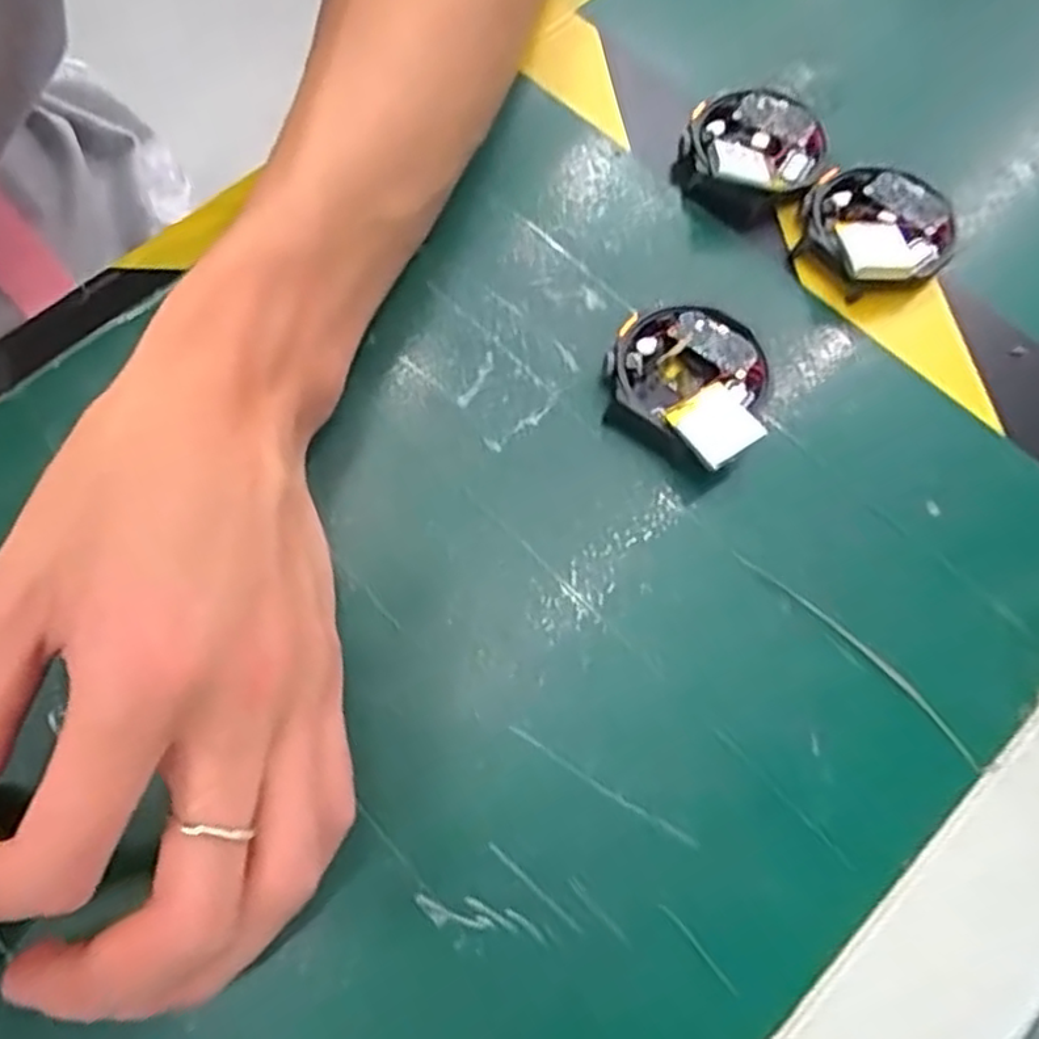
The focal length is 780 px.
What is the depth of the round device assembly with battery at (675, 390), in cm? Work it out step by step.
Edge pixels: (693, 305), (693, 470)
True span: about 5.2 cm
Span in pixels = 470 - 305 = 165 px
Depth = focal length * true span / span in pixels = 780 * 5.2 / 165 = 24.6 cm
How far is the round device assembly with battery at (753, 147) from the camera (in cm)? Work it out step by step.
Edge pixels: (679, 141), (827, 141)
True span: about 5.3 cm
Span in pixels = 827 - 679 = 148 px
Depth = focal length * true span / span in pixels = 780 * 5.3 / 148 = 27.9 cm
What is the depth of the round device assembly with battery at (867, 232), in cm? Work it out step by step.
Edge pixels: (804, 225), (955, 225)
True span: about 5.2 cm
Span in pixels = 955 - 804 = 151 px
Depth = focal length * true span / span in pixels = 780 * 5.2 / 151 = 26.9 cm
